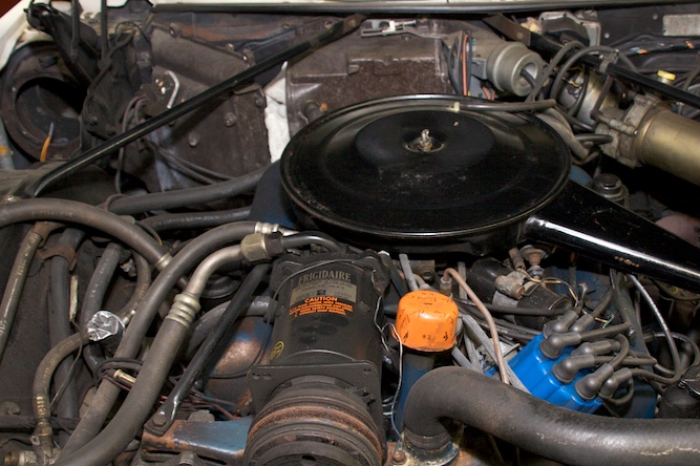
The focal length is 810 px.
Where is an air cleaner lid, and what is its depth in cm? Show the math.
Position in the image: (423, 167)
Opposite edges: (281, 171), (568, 165)
Apparent size = sqrt((568 - 281)**2 + (171 - 165)**2) = 287 px
True size ~ 36.8 cm
Depth = focal length * true size / apparent size = 810 * 36.8 / 287 = 103.9 cm
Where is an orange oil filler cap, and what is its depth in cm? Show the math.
Position in the image: (427, 320)
Opposite edges: (404, 295), (450, 347)
Apparent size = sqrt((450 - 404)**2 + (347 - 295)**2) = 69 px
True size ~ 7.4 cm
Depth = focal length * true size / apparent size = 810 * 7.4 / 69 = 86.9 cm
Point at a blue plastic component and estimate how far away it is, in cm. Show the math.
Position in the image: (547, 380)
Opposite edges: (518, 353), (591, 412)
Apparent size = sqrt((591 - 518)**2 + (412 - 353)**2) = 94 px
True size ~ 10.3 cm
Depth = focal length * true size / apparent size = 810 * 10.3 / 94 = 88.8 cm
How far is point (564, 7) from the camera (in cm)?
135.3
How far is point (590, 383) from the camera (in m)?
0.85
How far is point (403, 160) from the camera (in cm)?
105.4
